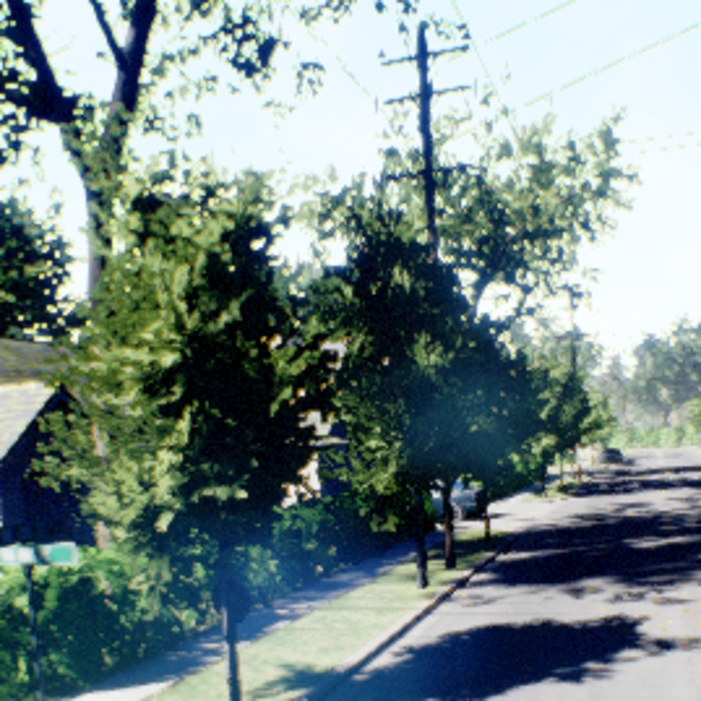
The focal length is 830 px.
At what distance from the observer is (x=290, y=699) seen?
938cm

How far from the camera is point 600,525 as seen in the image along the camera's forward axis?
26.4m

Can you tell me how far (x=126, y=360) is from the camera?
856 centimetres

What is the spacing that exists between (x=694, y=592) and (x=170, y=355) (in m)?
10.9

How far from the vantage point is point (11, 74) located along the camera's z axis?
17.4 meters

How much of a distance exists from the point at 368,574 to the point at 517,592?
4.17 m

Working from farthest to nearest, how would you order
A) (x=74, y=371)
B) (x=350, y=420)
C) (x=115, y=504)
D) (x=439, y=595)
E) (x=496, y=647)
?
(x=350, y=420)
(x=439, y=595)
(x=496, y=647)
(x=74, y=371)
(x=115, y=504)

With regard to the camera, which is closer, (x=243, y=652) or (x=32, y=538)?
(x=32, y=538)

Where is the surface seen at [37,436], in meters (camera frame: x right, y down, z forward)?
(-8.67, 2.58, 23.76)

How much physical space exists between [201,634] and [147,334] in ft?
21.6

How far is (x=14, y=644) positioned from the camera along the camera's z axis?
33.9 ft

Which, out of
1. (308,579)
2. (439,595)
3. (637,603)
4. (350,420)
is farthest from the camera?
(308,579)

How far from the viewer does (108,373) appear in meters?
8.61

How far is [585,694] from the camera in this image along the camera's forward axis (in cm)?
904

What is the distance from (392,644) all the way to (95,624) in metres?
4.36

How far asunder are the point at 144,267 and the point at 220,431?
1.76m

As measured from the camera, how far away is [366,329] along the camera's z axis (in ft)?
55.2

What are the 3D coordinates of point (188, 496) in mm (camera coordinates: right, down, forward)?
(-1687, 1583, 8747)

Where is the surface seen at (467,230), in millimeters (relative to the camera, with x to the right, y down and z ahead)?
(5160, -4838, 37359)

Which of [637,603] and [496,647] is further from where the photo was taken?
[637,603]

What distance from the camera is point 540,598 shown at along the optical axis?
15.0m

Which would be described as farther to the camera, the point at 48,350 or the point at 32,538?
the point at 48,350

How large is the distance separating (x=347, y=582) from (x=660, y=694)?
9740 millimetres
